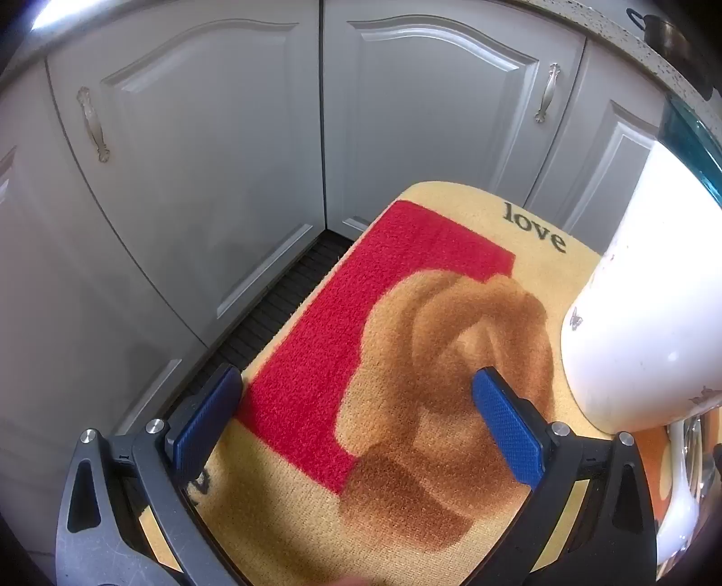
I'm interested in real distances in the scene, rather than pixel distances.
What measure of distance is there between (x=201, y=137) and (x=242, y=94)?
0.098 metres

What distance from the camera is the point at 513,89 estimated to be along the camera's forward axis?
288mm

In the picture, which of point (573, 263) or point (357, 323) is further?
point (573, 263)

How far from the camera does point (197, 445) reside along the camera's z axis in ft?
0.217

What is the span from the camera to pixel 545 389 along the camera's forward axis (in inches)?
4.03

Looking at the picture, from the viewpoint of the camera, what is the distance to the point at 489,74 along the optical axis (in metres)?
0.292

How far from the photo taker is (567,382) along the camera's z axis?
0.104 m

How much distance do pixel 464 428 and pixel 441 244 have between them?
0.100 meters

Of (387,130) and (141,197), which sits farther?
(387,130)

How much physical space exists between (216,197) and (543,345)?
482 mm

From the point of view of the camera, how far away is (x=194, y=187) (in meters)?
0.357

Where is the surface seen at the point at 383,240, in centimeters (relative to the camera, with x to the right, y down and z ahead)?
(1.5, -3.0, 15.2)

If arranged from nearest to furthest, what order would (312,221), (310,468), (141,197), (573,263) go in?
1. (310,468)
2. (573,263)
3. (141,197)
4. (312,221)

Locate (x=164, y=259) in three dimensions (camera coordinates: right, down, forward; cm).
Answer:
(-31.1, -5.7, 36.9)

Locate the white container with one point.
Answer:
(645, 293)

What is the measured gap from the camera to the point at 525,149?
1.158ft

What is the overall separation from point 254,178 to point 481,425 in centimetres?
51.9

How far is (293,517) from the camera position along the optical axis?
7.3cm
